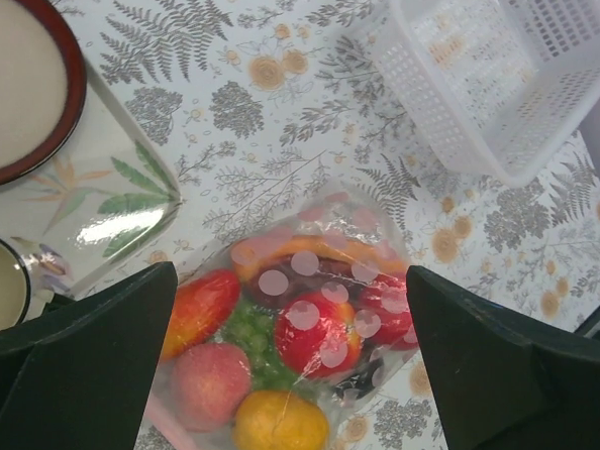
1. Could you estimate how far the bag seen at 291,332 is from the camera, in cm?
~33.8 centimeters
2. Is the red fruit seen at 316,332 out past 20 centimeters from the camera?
yes
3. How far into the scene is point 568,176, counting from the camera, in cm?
~64.8 centimeters
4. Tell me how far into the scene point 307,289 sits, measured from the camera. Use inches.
~14.1 inches
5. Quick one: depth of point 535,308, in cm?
~58.7 centimeters
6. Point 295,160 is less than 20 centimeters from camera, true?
no
